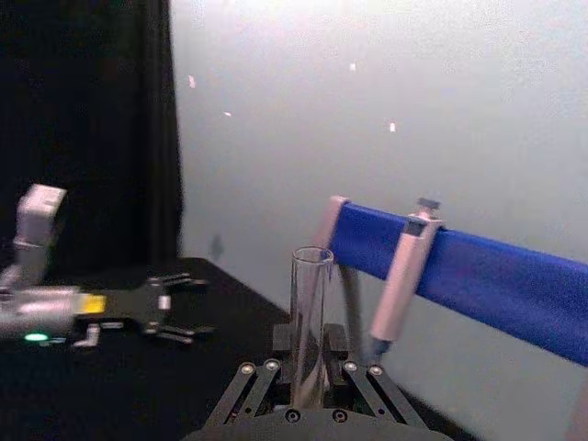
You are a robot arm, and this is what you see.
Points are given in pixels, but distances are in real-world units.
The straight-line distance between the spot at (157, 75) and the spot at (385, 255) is 827mm.
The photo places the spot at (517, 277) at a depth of 280mm.
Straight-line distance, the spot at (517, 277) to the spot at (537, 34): 240mm.
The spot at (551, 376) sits 372mm from the camera.
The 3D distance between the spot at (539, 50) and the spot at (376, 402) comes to 382mm.
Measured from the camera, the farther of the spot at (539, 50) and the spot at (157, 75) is the spot at (157, 75).
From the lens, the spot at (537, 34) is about 345mm away.
